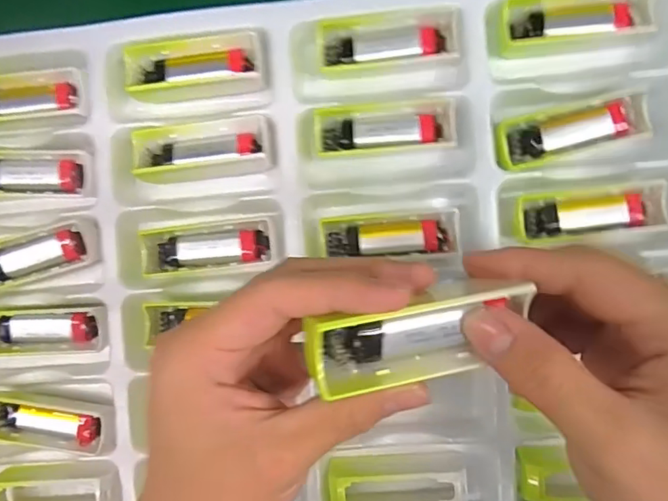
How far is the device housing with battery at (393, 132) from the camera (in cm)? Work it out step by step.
Edge pixels: (314, 133), (454, 124)
Physical span ≈ 8.2 cm
Apparent span = √((454 − 314)² + (133 − 124)²) = 140 px
Focal length ≈ 530 px
Distance from the camera = focal length × physical span / apparent span = 530 × 8.2 / 140 = 31.0 cm
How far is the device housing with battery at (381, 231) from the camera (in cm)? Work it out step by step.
Edge pixels: (320, 237), (455, 234)
Physical span ≈ 7.9 cm
Apparent span = √((455 − 320)² + (237 − 234)²) = 135 px
Distance from the camera = focal length × physical span / apparent span = 530 × 7.9 / 135 = 31.0 cm
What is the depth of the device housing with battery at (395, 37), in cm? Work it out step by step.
Edge pixels: (315, 49), (457, 30)
Physical span ≈ 8.3 cm
Apparent span = √((457 − 315)² + (49 − 30)²) = 143 px
Distance from the camera = focal length × physical span / apparent span = 530 × 8.3 / 143 = 30.8 cm
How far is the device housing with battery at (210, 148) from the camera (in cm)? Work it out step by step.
Edge pixels: (132, 157), (271, 141)
Physical span ≈ 8.3 cm
Apparent span = √((271 − 132)² + (157 − 141)²) = 140 px
Distance from the camera = focal length × physical span / apparent span = 530 × 8.3 / 140 = 31.4 cm
